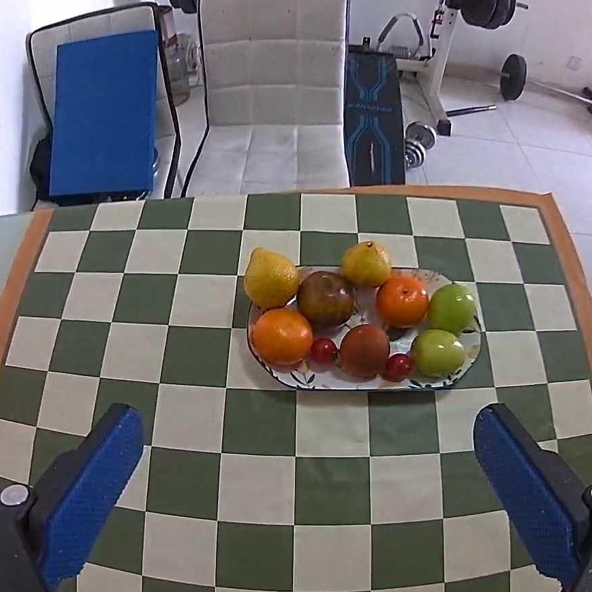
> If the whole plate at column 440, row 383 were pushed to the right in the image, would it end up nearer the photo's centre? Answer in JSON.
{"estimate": "no"}
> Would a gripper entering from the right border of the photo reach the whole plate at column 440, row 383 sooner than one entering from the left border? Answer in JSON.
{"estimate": "yes"}
